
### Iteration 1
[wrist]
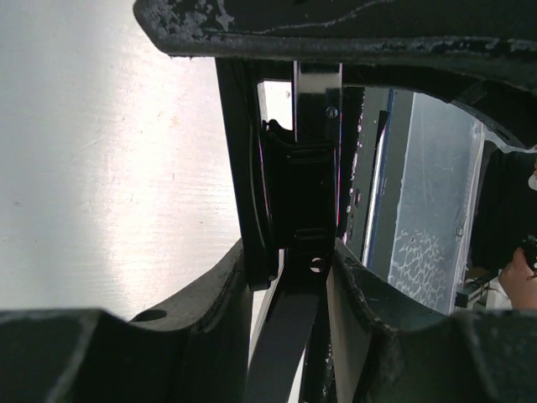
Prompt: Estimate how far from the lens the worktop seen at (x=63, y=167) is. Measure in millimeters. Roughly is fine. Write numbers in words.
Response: One hundred sixty-seven millimetres

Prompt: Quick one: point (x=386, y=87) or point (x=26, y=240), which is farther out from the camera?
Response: Point (x=26, y=240)

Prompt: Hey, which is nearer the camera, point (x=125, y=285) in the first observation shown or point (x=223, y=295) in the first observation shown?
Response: Point (x=223, y=295) in the first observation shown


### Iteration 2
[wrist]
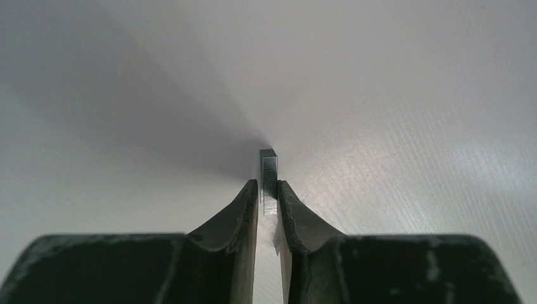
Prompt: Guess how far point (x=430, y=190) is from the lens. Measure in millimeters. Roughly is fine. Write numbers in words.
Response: One hundred eighty-seven millimetres

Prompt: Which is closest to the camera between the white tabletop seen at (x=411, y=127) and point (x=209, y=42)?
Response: Point (x=209, y=42)


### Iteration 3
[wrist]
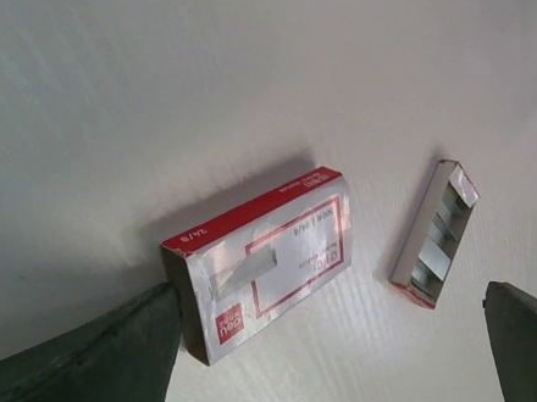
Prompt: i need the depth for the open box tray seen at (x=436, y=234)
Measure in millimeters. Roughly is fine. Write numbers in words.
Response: Two hundred fifty millimetres

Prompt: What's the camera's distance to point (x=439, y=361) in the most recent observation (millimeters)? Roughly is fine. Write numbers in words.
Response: Three hundred one millimetres

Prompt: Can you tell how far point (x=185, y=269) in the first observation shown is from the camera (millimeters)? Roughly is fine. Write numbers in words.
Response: Two hundred twenty-two millimetres


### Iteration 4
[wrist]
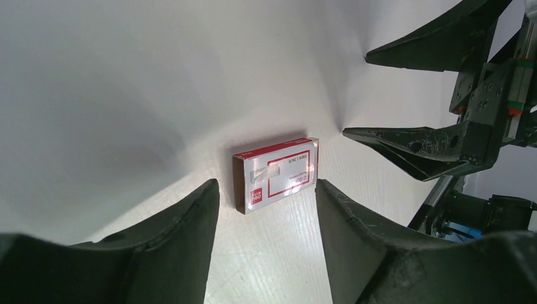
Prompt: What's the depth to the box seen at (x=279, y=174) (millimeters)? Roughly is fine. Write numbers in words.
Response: One hundred ninety-five millimetres

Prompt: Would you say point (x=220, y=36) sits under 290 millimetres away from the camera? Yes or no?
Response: Yes

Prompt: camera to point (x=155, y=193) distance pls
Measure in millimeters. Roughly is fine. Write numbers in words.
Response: One hundred forty-nine millimetres

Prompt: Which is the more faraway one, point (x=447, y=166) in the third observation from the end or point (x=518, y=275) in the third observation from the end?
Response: Point (x=518, y=275) in the third observation from the end

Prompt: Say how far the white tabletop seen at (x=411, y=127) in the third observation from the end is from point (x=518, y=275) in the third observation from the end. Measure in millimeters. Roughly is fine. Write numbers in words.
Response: Two hundred millimetres

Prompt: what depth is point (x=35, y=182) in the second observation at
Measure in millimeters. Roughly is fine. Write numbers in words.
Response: One hundred thirty-five millimetres

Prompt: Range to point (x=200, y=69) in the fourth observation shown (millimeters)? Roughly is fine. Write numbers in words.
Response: One hundred fifty-three millimetres

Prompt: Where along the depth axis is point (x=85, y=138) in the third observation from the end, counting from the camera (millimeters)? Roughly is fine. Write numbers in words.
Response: One hundred thirty-two millimetres

